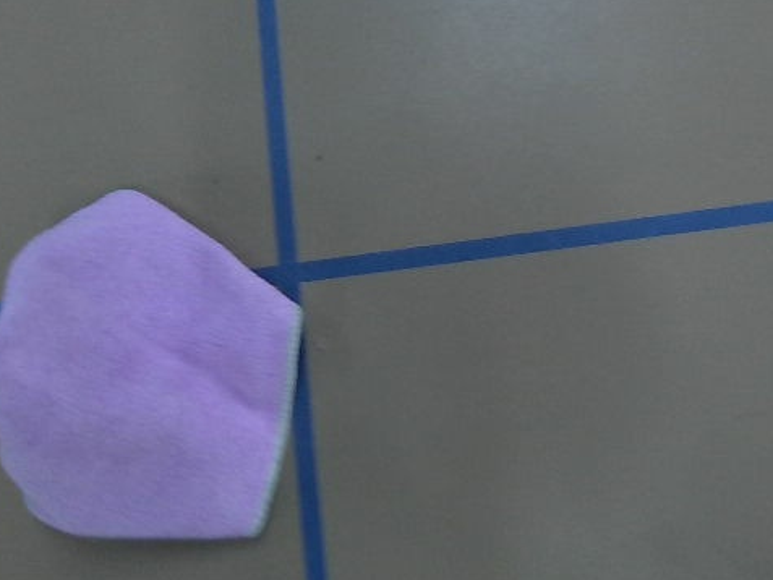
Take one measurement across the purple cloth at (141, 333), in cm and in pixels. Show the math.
True span: about 15.3 cm
Endpoints: (120, 536), (155, 202)
Span in the image = sqrt((155 - 120)^2 + (536 - 202)^2) = 336 px
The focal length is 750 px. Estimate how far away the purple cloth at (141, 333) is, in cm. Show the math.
Distance from the camera = focal length * true span / span in the image = 750 * 15.3 / 336 = 34.2 cm
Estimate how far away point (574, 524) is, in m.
0.347
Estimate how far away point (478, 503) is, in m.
0.351
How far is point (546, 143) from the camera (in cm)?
37.6
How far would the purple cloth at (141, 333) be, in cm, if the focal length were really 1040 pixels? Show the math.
Distance from the camera = focal length * true span / span in the image = 1040 * 15.3 / 336 = 47.4 cm
